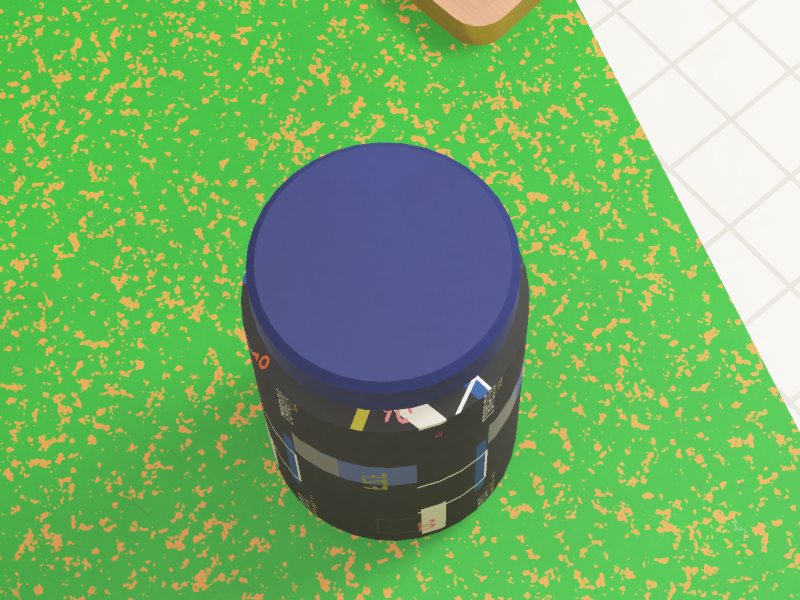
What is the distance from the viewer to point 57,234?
22.75 inches

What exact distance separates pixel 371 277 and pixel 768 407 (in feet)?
0.505

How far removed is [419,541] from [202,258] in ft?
0.341

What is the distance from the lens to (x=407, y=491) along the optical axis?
0.496 meters

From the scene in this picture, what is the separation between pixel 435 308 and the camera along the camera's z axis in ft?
1.460

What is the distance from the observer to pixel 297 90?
59.5cm

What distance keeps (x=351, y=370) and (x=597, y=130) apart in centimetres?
17.6

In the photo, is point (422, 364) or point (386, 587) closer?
point (422, 364)

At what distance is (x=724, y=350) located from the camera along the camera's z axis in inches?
22.05

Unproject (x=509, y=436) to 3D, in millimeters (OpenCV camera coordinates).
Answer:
(28, 35, 516)

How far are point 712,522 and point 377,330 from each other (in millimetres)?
142

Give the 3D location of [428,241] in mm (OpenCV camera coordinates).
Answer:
(6, -13, 452)

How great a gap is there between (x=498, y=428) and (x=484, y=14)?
15.2 centimetres

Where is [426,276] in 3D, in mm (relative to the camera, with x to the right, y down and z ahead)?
(6, -5, 448)

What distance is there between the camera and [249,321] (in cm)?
46.5

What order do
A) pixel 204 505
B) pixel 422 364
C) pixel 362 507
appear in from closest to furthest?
1. pixel 422 364
2. pixel 362 507
3. pixel 204 505

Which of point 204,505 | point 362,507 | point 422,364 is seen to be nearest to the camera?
point 422,364

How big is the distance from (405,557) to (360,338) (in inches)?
4.47

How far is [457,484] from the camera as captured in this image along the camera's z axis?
19.86 inches

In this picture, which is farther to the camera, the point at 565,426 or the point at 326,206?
the point at 565,426

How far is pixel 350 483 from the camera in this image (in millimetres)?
493

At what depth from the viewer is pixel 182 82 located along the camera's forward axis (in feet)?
1.958
